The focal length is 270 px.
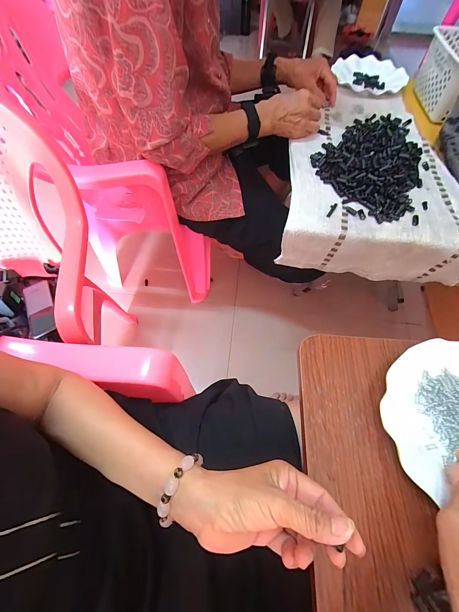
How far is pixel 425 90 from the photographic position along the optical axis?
0.609 meters

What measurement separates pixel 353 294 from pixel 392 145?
1.626 ft

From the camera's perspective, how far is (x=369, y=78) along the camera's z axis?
668 mm

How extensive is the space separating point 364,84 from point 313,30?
1188mm

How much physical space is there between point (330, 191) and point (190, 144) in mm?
265

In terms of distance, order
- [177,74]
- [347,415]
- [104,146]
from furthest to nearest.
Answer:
1. [104,146]
2. [177,74]
3. [347,415]

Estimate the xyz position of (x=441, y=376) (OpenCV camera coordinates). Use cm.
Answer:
(24.4, 8.1, 31.6)

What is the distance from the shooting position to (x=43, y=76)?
0.641 meters

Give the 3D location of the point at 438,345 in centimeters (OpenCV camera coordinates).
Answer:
(24.4, 4.6, 32.0)

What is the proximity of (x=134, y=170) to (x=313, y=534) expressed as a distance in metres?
0.576

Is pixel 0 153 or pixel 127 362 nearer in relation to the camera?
pixel 127 362

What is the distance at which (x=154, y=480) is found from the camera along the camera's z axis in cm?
24.3

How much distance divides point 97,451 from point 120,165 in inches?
19.24

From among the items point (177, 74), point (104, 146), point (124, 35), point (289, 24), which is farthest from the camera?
point (289, 24)

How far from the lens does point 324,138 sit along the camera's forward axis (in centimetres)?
56.4

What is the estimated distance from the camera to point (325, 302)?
3.177 feet

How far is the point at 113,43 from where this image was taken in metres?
0.373

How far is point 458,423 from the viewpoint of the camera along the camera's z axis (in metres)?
0.294

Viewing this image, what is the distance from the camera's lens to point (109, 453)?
26.9cm

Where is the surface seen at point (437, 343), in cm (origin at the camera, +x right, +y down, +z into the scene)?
(24.2, 4.3, 31.9)

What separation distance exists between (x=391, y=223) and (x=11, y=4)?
849 mm

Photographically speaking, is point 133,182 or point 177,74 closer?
point 177,74

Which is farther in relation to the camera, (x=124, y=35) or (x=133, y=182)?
(x=133, y=182)
